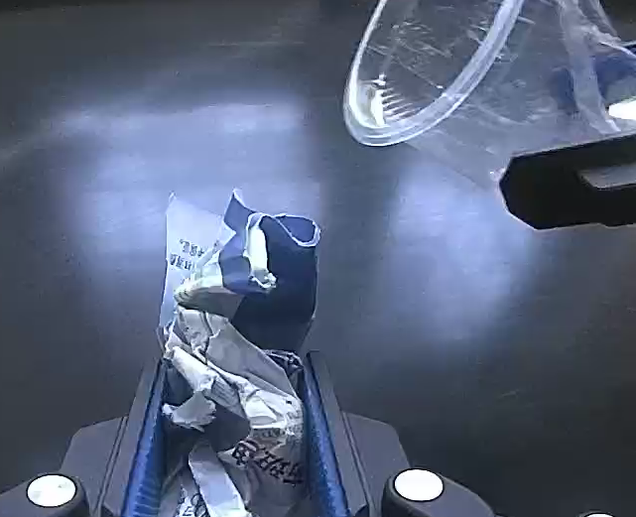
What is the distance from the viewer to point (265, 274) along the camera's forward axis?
0.368ft

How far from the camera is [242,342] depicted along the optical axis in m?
0.109

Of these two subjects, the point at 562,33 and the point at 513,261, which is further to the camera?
the point at 513,261

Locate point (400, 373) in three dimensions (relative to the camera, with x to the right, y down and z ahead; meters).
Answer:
(0.036, 0.049, 0.258)

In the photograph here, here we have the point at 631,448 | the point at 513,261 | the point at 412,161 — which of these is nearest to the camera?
the point at 631,448

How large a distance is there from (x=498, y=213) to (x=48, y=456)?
0.250 meters

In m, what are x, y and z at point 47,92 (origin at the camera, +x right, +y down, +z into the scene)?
(-0.166, -0.103, 0.341)

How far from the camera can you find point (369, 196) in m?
0.317

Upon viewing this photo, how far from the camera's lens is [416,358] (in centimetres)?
26.4

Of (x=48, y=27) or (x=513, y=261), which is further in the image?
(x=48, y=27)

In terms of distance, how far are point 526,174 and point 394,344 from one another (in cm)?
15.1

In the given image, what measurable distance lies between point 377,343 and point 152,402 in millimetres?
175

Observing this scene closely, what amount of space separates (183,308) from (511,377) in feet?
0.642

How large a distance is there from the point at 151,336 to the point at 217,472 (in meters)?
0.163

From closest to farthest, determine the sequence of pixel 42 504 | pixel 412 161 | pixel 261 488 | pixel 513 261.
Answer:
pixel 42 504
pixel 261 488
pixel 513 261
pixel 412 161

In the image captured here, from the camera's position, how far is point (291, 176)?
0.319 metres

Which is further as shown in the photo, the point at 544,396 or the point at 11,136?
the point at 11,136

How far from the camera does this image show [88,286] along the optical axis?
264 millimetres

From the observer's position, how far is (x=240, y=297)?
0.362 feet

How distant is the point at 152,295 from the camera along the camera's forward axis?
266 mm

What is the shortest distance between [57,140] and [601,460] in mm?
325

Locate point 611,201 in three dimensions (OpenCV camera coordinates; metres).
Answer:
(0.060, -0.011, 0.114)

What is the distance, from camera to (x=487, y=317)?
0.281m
